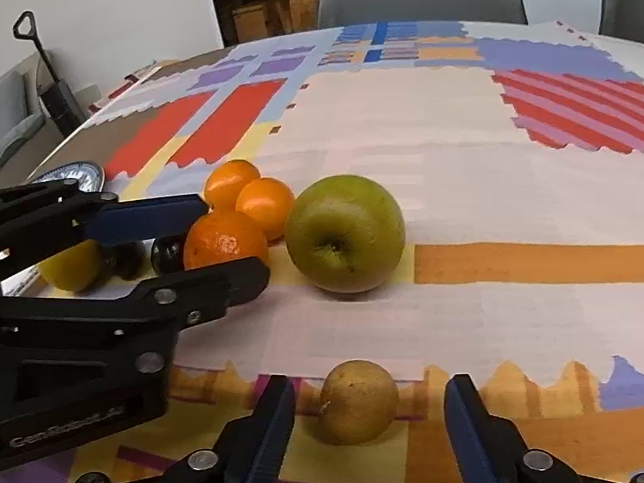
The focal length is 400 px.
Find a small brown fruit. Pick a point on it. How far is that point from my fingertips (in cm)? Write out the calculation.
Where the fingertips would meet: at (372, 388), depth ≈ 12.9 cm
Small brown fruit: at (359, 409), depth ≈ 11.3 cm
Forward = object depth − fingertip depth = 11.3 − 12.9 = -1.6 cm
Right of the fingertips ≈ -0.4 cm
Down from the fingertips ≈ 0.2 cm
Straight-line distance = √(forward² + right² + down²) = √((-1.6)² + (-0.4)² + 0.2²) = 1.7 cm
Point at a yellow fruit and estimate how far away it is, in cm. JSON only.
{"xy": [70, 267], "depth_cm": 17.4}
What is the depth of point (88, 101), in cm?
151.8
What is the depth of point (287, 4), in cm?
109.6
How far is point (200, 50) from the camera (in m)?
1.398
